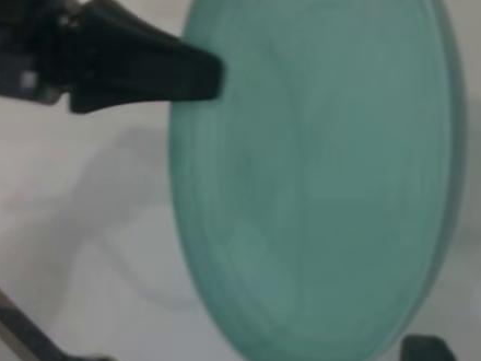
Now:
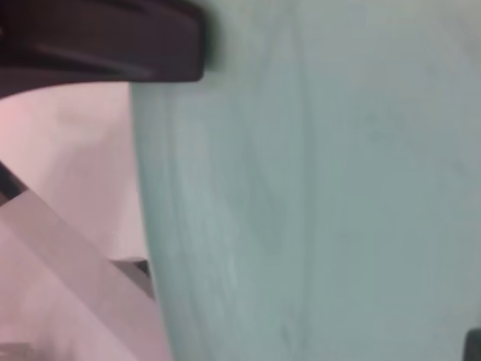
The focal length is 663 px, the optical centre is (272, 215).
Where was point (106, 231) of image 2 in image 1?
[73, 322]
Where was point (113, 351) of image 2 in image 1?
out of view
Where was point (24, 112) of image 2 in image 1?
out of view
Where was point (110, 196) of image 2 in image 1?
[82, 289]
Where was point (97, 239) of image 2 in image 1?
[62, 328]
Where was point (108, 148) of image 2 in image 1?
[85, 244]
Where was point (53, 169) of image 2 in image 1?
[21, 258]
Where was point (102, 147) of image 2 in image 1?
[78, 242]
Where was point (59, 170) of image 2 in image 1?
[28, 259]
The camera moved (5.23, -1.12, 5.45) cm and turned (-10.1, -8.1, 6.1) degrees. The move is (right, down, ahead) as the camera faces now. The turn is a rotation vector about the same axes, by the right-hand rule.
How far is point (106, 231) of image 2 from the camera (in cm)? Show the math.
In image 1: (73, 322)
Lens distortion: small
Corrected for the turn = (73, 322) rotated by (10.1, 8.1, -6.1) degrees = (180, 218)
Disparity in x = 180 − 106 = 74 px
Pixels from centre = 180 − 272 = -92 px
Depth = (focal length × move right − pixels from centre × move ahead) / disparity = (663 × 5.23 − (-92) × 5.45) / 74 = (3467.49 − (-501.4)) / 74 = 3968.89 / 74 = 53.6 cm
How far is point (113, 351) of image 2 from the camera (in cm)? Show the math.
In image 1: out of view, so can't triangulate
Depth by eye ≈ 121.1 cm
